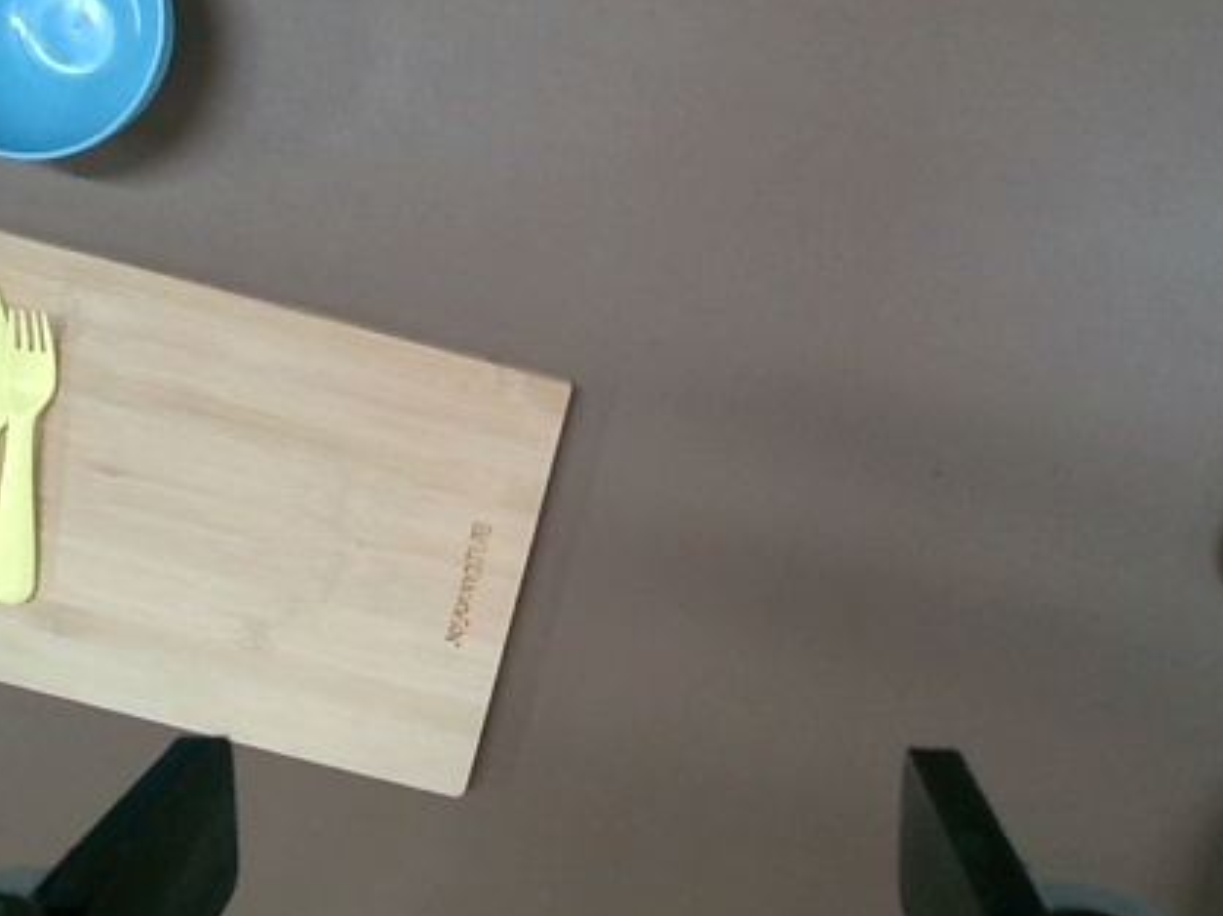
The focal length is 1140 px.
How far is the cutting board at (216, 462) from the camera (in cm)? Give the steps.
Real size ≈ 23.5 cm
Edge pixels: (150, 718), (258, 301)
Size in the image = √((258 - 150)² + (718 - 301)²) = 431 px
Distance from the camera = focal length · real size / size in the image = 1140 · 23.5 / 431 = 62.2 cm
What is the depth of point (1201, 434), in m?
0.607
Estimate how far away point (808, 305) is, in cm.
59.4
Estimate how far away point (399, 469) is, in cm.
59.2
